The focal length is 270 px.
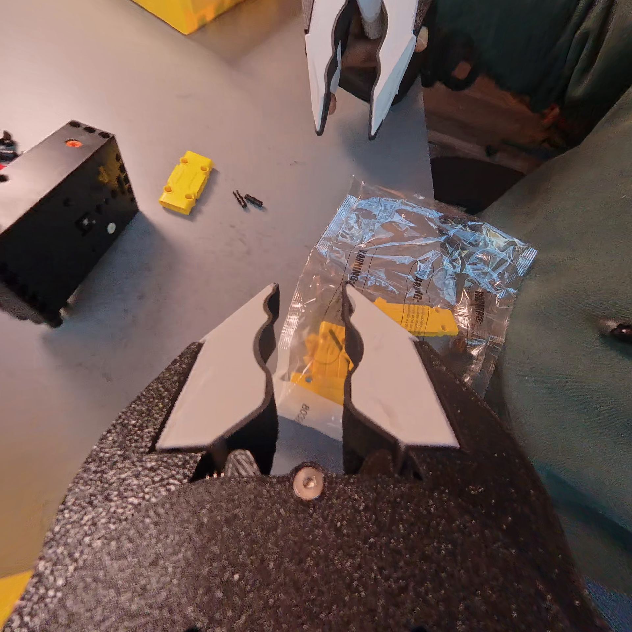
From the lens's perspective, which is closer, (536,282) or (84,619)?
(84,619)

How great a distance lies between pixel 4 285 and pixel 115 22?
30.8 centimetres

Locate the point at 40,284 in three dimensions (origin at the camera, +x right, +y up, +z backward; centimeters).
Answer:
(-14.5, 1.7, -14.0)

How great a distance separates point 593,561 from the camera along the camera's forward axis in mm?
180

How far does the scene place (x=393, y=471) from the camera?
6.3 cm

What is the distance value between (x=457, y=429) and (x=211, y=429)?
0.061m

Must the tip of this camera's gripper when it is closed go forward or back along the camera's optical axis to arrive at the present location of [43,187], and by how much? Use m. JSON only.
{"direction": "back", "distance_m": 0.021}

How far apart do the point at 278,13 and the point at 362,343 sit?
45.0cm

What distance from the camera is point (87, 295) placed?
0.181 m

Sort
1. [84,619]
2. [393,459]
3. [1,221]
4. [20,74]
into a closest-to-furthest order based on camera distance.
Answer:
[84,619] → [393,459] → [1,221] → [20,74]

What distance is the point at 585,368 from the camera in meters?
0.154

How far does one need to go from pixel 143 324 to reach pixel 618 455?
0.291 metres

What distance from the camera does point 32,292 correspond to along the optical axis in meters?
0.137

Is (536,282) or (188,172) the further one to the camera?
(188,172)

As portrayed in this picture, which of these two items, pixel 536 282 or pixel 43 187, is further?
pixel 536 282

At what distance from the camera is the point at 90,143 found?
153 mm

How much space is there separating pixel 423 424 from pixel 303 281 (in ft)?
0.548

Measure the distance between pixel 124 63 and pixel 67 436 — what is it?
1.054ft

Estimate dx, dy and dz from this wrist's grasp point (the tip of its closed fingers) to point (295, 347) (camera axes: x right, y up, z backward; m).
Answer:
(-0.014, -0.037, -0.033)

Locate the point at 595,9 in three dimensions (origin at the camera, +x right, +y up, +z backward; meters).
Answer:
(0.259, 0.283, -0.245)

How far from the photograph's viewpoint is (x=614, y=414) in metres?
0.142

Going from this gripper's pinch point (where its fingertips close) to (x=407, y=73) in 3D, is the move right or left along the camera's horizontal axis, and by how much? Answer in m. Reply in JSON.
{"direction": "right", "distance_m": 0.113}

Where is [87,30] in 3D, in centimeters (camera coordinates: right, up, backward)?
(-21.3, 26.5, -24.7)

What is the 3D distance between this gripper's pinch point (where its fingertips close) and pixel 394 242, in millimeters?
120

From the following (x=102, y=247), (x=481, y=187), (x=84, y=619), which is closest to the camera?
(x=84, y=619)

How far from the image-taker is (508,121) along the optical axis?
172.6 centimetres

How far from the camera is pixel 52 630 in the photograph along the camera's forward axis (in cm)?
3.7
